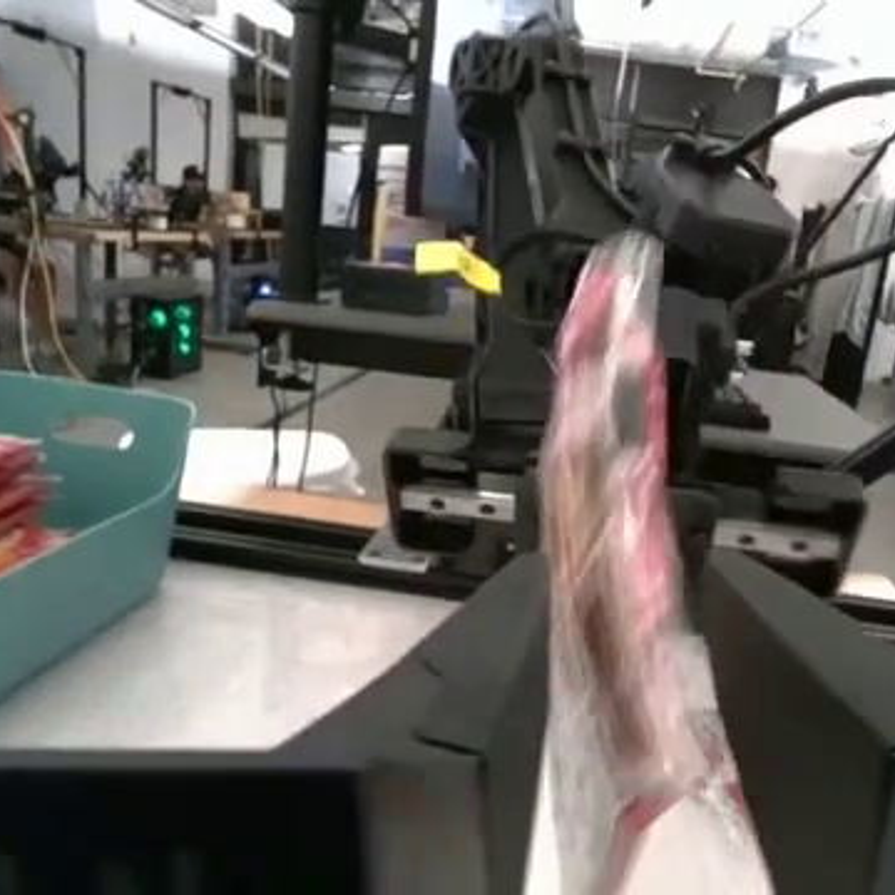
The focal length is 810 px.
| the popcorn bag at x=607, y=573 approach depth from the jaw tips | 1.4 cm |
